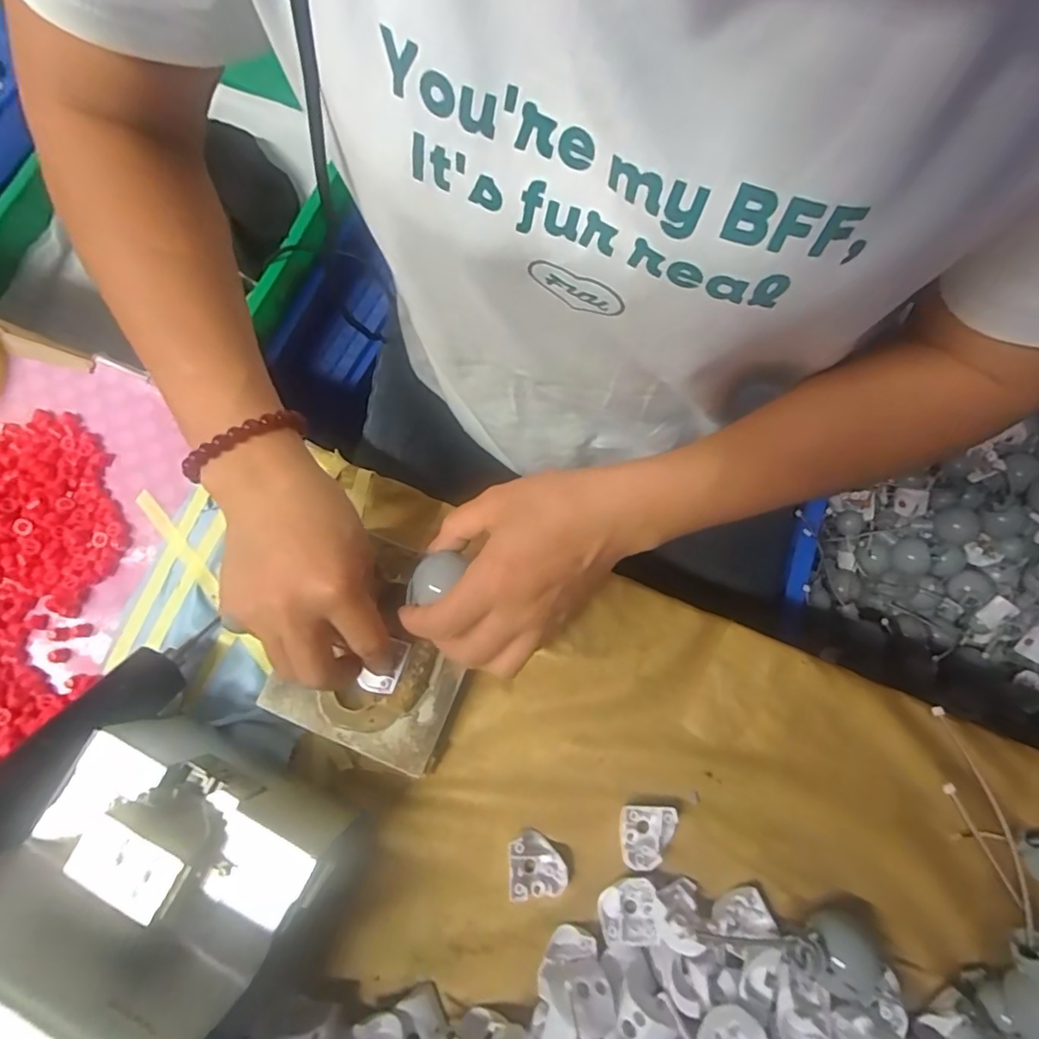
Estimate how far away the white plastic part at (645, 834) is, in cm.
32.3
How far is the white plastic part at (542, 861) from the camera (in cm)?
32.0
